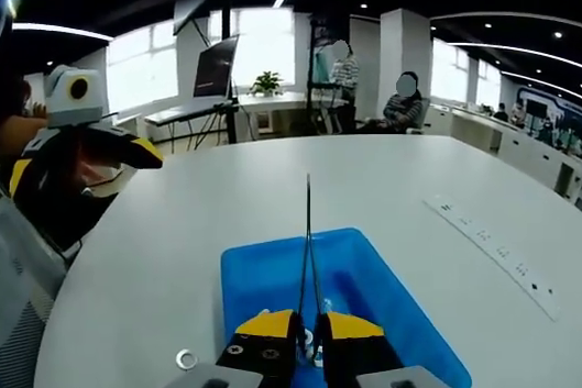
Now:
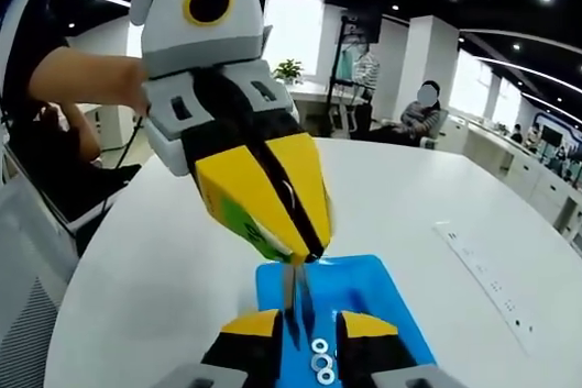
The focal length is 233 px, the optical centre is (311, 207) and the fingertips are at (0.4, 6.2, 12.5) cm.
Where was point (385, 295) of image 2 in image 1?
[372, 267]
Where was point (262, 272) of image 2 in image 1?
[229, 255]
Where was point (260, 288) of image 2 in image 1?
[225, 271]
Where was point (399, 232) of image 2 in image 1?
[387, 209]
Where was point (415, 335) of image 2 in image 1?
[410, 306]
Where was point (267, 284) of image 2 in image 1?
[234, 266]
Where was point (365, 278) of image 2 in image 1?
[348, 253]
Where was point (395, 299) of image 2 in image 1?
[383, 271]
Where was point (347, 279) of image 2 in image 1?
[327, 255]
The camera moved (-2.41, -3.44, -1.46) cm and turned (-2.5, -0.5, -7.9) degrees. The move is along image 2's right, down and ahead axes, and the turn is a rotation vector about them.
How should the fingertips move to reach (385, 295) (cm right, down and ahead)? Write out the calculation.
Same point in image 1: (372, 267)
Lens distortion: too large to triangulate
Depth by eye ≈ 20.1 cm
Right of the camera ≈ 7.0 cm
Down from the camera ≈ 8.3 cm
Offset = (right, down, depth) - fingertips = (7.0, 8.3, 20.1) - (0.4, 6.2, 12.5) = (6.6, 2.1, 7.6) cm
Between the fingers? no
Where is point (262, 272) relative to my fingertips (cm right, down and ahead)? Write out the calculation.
Same point in image 1: (229, 255)
Lens distortion: small
Corrected for the turn = (229, 255) rotated by (2.5, 0.5, 7.9) degrees = (227, 233)
Shift in y = 233 - 272 = -39 px
Pixels from centre = 233 - 207 = 26 px
Depth = (focal length × move down - pixels from centre × move ahead) / shift = (233 × (-3.44) - 26 × (-1.46)) / (-39) = (-801.52 - (-37.96)) / (-39) = -763.56 / (-39) = 19.6 cm
Right of the camera ≈ -4.3 cm
Down from the camera ≈ 5.7 cm
Offset = (right, down, depth) - fingertips = (-4.3, 5.7, 19.6) - (0.4, 6.2, 12.5) = (-4.7, -0.5, 7.1) cm
Between the fingers? no
